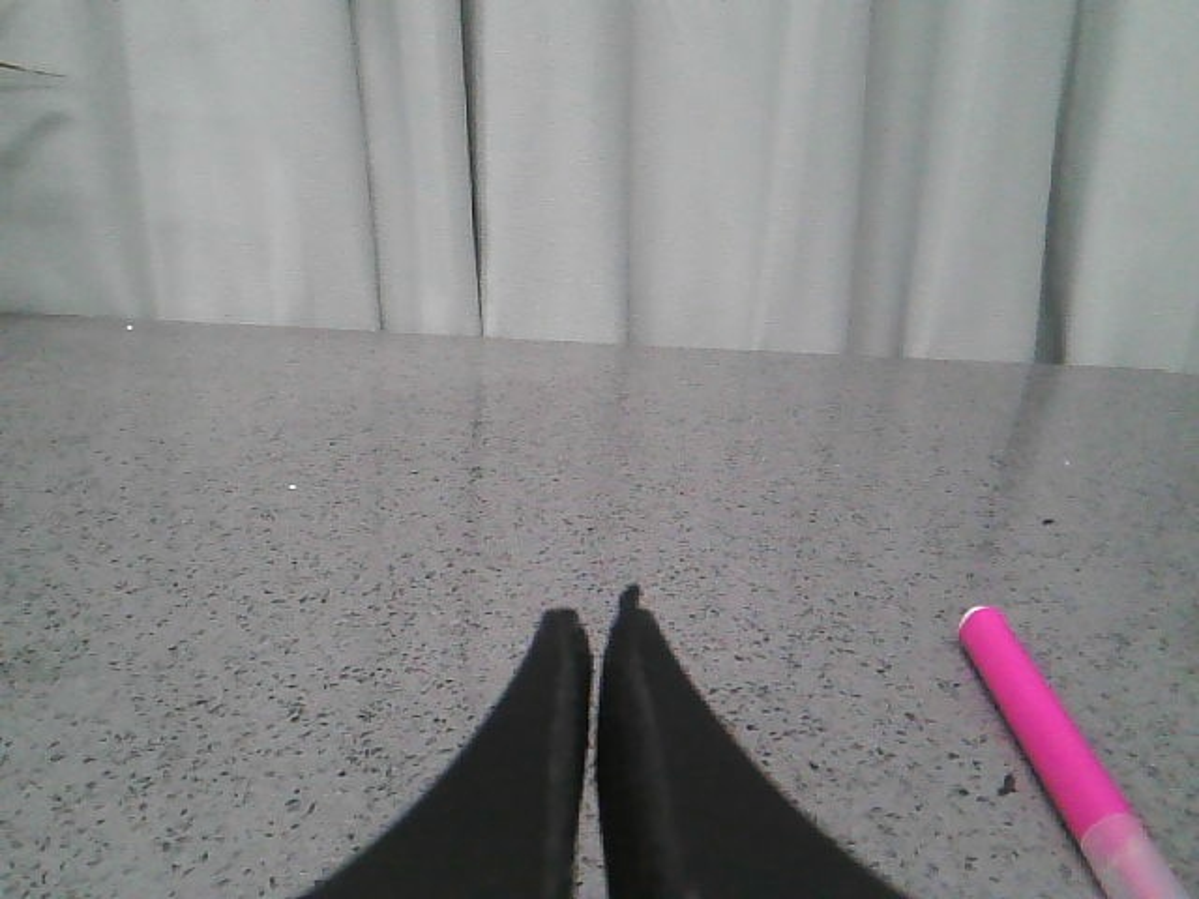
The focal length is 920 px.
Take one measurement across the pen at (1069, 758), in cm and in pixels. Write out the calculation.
Physical size ~ 1.5 cm
Edge pixels: (1040, 778), (1089, 746)
Apparent size = sqrt((1089 - 1040)**2 + (778 - 746)**2) = 59 px
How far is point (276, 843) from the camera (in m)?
0.222
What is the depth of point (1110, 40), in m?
0.615
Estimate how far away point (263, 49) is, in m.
0.617
